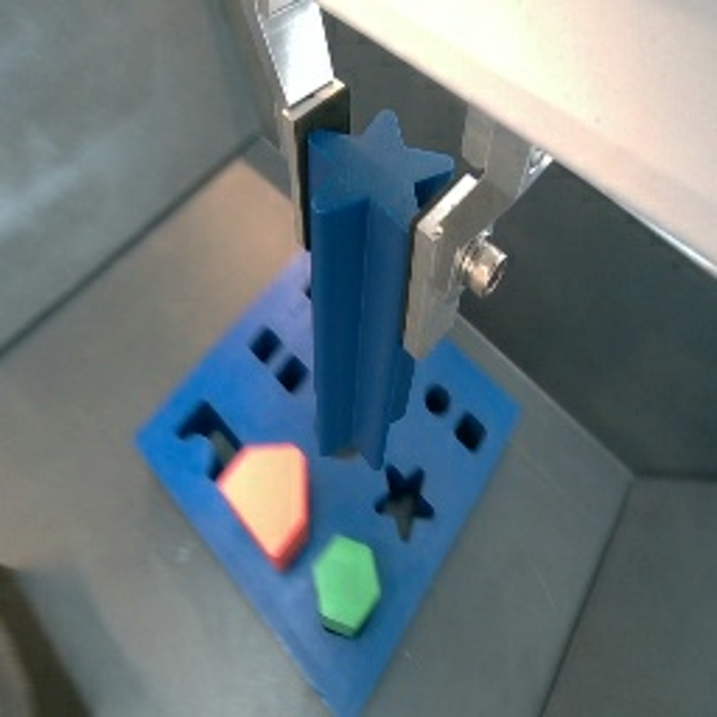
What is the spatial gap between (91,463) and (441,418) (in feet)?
1.021

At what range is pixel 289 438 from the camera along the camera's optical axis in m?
0.353

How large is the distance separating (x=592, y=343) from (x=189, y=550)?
374 millimetres

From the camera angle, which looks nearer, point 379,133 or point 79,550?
point 379,133

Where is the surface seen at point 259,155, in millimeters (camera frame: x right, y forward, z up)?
(-114, 544, 190)

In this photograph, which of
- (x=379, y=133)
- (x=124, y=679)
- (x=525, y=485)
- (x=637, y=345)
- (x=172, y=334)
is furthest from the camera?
(x=172, y=334)

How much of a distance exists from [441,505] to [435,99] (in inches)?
10.53

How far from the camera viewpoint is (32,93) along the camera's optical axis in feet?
1.402

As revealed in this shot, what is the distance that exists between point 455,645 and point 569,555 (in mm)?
119

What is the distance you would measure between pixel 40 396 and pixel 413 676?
15.17 inches

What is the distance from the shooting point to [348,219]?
0.118 metres

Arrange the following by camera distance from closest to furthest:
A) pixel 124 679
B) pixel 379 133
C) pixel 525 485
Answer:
pixel 379 133 < pixel 124 679 < pixel 525 485

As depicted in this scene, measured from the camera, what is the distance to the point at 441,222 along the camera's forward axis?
0.104m

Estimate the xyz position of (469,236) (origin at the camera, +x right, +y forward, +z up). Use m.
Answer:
(0.029, 0.106, 0.022)

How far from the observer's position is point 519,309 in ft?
1.376

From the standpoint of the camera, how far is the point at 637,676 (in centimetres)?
30.3

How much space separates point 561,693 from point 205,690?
0.269 meters

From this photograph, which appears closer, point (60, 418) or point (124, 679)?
point (124, 679)

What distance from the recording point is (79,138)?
1.476ft

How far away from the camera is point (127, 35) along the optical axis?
47.0 centimetres

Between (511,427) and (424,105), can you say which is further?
(424,105)

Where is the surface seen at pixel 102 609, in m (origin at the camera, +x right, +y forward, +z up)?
(-0.198, 0.346, -0.150)

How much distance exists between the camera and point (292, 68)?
126 millimetres
